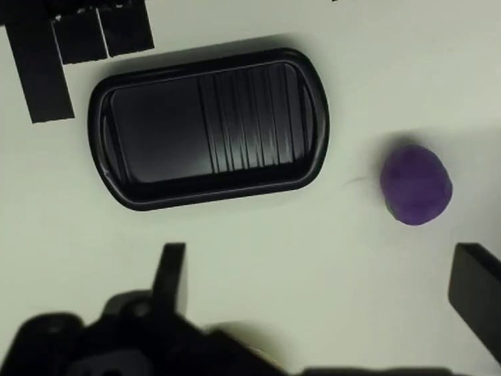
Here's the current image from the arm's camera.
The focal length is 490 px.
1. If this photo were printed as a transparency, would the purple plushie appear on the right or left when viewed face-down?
left
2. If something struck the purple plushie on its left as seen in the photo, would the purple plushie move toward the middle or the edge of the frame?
the edge
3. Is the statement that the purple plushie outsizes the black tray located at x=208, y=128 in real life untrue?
yes
